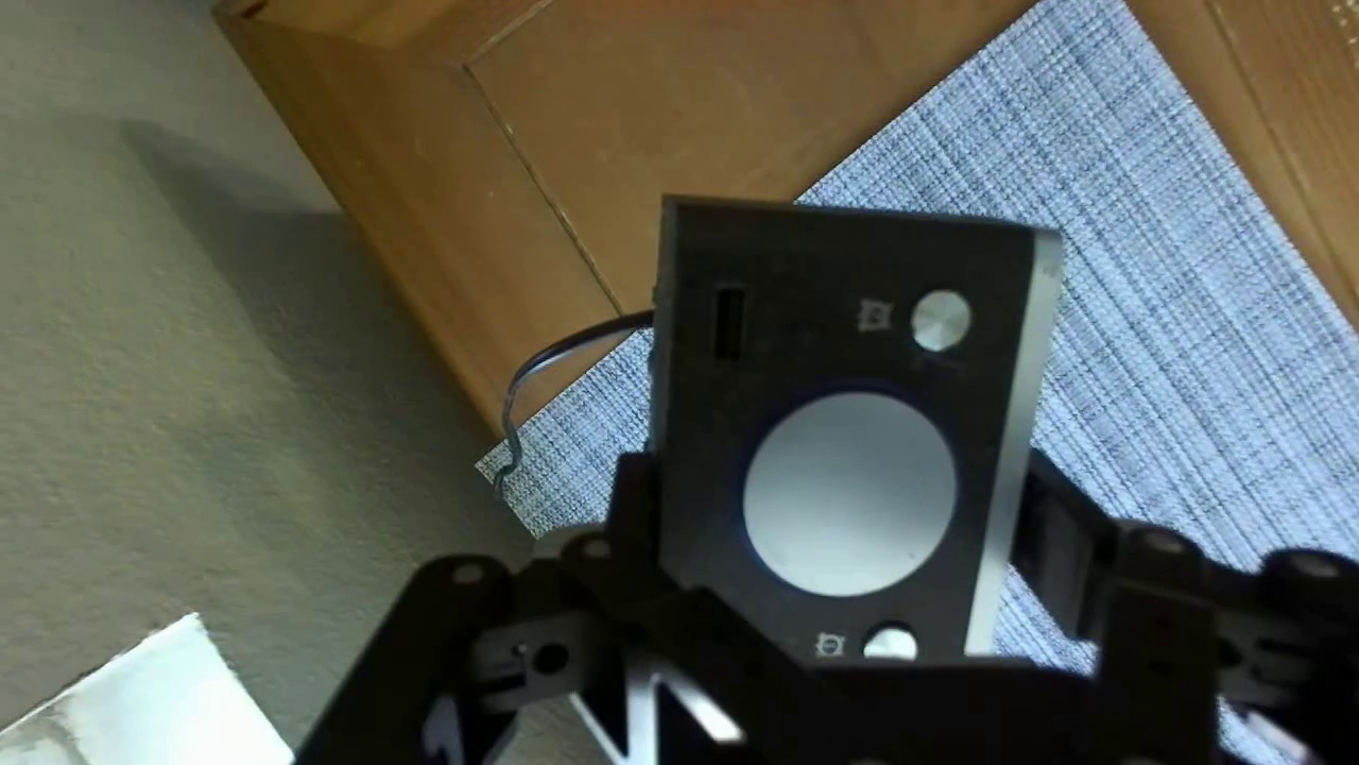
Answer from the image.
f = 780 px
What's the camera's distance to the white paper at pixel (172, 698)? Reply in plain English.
Along the camera's viewing axis, the white paper at pixel (172, 698) is 28.4 cm out.

